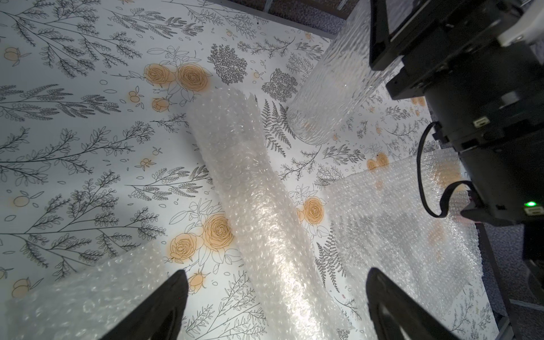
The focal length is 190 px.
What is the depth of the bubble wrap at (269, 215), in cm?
20.7
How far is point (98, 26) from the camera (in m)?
0.221
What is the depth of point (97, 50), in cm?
21.6
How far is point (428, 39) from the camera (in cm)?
12.4
